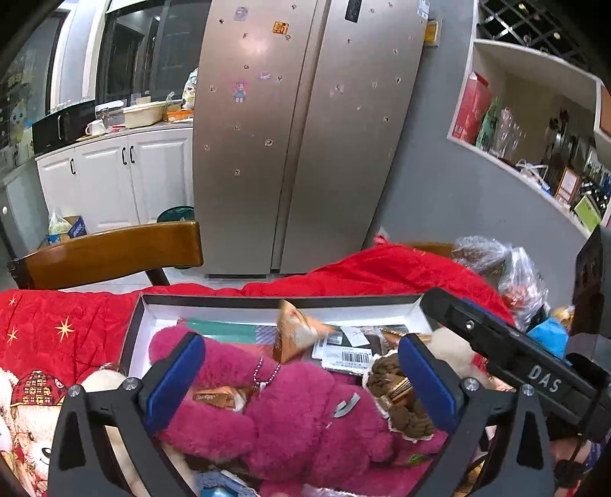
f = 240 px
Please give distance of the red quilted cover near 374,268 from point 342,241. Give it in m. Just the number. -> 0.962
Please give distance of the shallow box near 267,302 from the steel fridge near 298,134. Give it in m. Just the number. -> 0.838
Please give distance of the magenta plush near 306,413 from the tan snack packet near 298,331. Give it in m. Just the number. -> 0.076
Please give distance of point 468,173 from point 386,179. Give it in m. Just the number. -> 0.456
